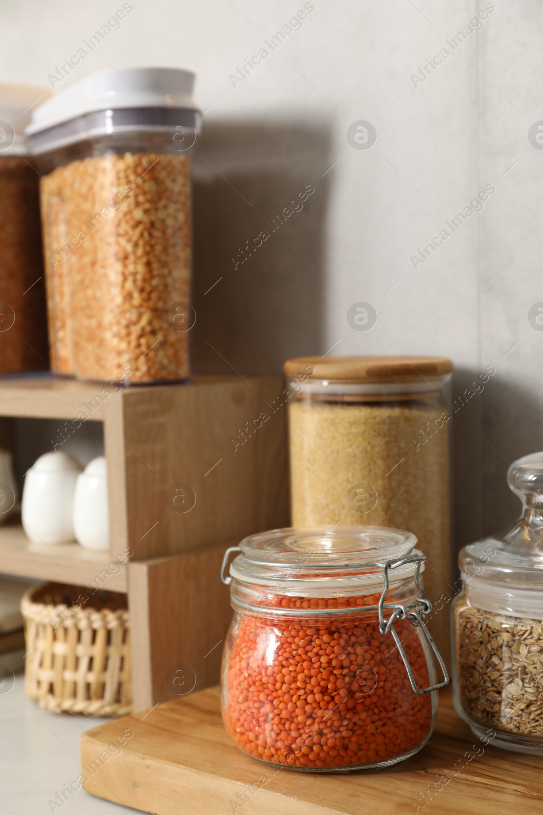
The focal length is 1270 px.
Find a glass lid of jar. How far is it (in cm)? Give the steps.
Pixel: (323, 553)
Edges: (235, 559), (413, 548)
Size in pixels = sqrt((413 - 235)^2 + (559 - 548)^2) = 178 px
Actual size ≈ 9.4 cm
Depth = focal length * actual size / size in pixels = 1270 * 9.4 / 178 = 67.1 cm
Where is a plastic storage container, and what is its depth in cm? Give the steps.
Pixel: (119, 222)
Edges: (116, 71), (119, 381)
Size in pixels = sqrt((119 - 116)^2 + (381 - 71)^2) = 310 px
Actual size ≈ 19.9 cm
Depth = focal length * actual size / size in pixels = 1270 * 19.9 / 310 = 81.5 cm
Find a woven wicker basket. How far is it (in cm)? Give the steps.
Pixel: (77, 650)
Edges: (54, 583), (100, 715)
Size in pixels = sqrt((100 - 54)^2 + (715 - 583)^2) = 140 px
Actual size ≈ 9.0 cm
Depth = focal length * actual size / size in pixels = 1270 * 9.0 / 140 = 81.6 cm
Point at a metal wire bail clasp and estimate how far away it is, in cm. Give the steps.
Pixel: (410, 615)
Edges: (394, 560), (427, 692)
Size in pixels = sqrt((427 - 394)^2 + (692 - 560)^2) = 136 px
Actual size ≈ 7.1 cm
Depth = focal length * actual size / size in pixels = 1270 * 7.1 / 136 = 66.3 cm
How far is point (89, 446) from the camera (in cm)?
101.6
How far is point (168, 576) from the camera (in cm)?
79.0
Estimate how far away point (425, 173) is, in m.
0.81
